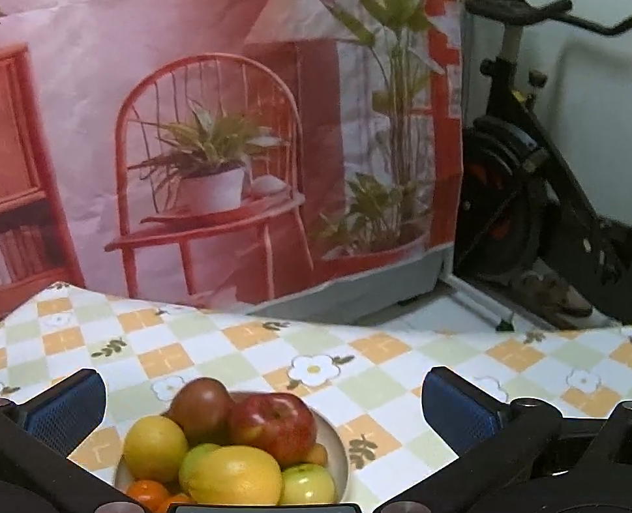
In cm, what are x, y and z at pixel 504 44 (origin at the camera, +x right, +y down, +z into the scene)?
(52.4, -56.9, 116.6)

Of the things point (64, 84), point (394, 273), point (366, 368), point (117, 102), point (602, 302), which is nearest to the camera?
point (366, 368)

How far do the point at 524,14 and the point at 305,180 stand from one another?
633 mm

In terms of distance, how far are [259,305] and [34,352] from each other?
66.2 cm

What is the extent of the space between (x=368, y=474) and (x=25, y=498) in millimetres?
372

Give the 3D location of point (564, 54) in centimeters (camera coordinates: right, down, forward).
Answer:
(78.2, -61.5, 127.0)

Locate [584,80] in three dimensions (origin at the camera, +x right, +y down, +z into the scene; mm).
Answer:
(823, -522, 1239)

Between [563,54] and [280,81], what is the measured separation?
3.057ft

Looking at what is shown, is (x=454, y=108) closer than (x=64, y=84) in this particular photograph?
No

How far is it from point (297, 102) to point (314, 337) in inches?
24.55

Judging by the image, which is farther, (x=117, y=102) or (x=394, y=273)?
(x=394, y=273)

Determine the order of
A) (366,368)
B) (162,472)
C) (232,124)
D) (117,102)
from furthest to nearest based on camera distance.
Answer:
(232,124), (117,102), (366,368), (162,472)

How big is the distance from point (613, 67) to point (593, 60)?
0.074 m

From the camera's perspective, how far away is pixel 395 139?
1190 millimetres

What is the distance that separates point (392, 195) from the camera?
1250 millimetres

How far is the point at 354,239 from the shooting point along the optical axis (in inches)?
48.89

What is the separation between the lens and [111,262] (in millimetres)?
941

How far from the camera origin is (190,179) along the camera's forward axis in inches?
38.05

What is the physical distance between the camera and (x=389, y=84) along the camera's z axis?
1.125m

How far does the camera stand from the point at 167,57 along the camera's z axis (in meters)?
0.847

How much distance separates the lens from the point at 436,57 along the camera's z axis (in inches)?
45.63

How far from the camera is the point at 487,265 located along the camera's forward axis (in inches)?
57.04
